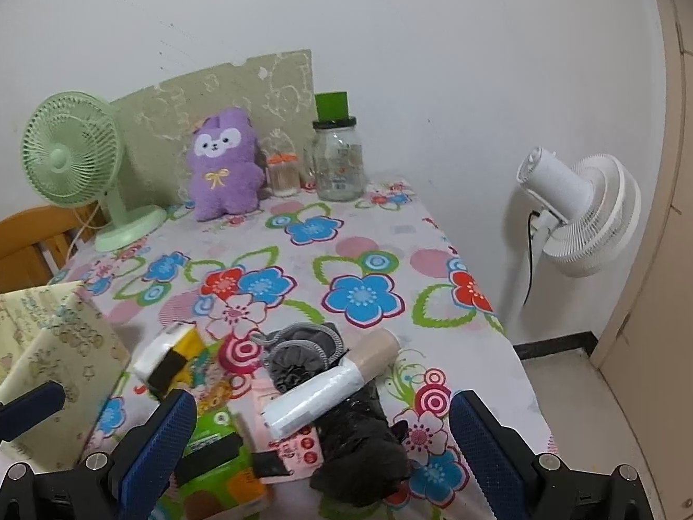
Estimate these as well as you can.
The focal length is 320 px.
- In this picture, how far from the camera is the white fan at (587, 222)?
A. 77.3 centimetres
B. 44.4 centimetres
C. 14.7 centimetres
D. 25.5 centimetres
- B. 44.4 centimetres
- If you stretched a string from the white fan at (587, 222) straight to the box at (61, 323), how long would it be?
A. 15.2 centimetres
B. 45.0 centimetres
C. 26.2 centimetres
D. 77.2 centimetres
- D. 77.2 centimetres
